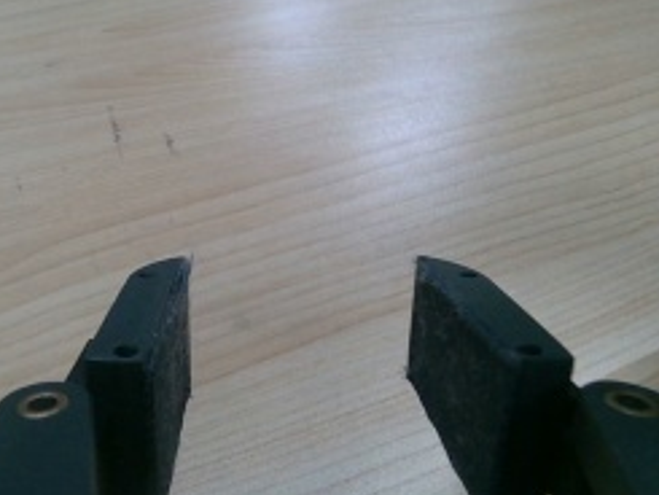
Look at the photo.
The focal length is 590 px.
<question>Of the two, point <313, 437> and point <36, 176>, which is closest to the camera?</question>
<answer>point <313, 437></answer>
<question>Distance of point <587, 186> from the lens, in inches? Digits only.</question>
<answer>9.3</answer>
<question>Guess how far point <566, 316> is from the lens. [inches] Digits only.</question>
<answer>7.5</answer>
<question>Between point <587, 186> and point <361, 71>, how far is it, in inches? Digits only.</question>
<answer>4.6</answer>
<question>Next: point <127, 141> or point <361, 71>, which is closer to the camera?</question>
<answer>point <127, 141></answer>
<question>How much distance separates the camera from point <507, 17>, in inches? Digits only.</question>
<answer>13.2</answer>
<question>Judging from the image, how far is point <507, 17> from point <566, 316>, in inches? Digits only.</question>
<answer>8.1</answer>
